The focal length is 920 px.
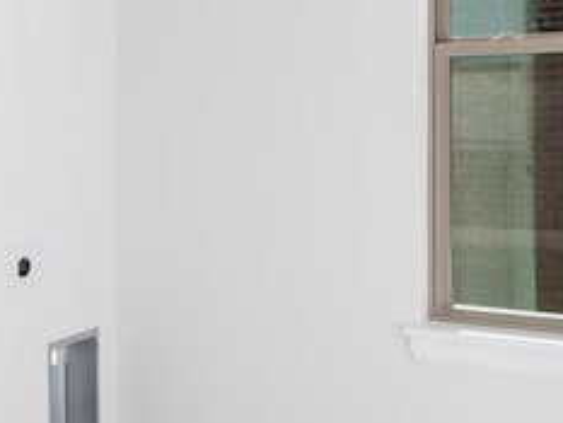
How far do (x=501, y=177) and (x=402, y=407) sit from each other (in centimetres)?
75

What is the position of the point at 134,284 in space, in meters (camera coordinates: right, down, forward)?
(-0.52, 0.25, 3.25)

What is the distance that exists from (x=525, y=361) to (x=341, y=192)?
700 mm

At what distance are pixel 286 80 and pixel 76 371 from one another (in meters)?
1.22

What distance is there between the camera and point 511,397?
2814 millimetres

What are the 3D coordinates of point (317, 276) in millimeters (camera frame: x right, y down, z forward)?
(105, 201, 2994)

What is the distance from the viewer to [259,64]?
299 cm

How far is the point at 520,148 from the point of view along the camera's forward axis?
2827 millimetres

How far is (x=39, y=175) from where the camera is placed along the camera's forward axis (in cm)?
284

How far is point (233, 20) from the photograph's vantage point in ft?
9.88

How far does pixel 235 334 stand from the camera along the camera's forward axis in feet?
10.2

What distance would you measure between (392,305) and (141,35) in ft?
4.02

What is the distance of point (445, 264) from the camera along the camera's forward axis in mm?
2929

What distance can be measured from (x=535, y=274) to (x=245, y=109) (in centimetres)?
100

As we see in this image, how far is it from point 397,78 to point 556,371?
93cm

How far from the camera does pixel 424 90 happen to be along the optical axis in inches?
111

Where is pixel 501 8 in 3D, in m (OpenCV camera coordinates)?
(0.64, -0.60, 2.81)

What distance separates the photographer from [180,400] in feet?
10.6
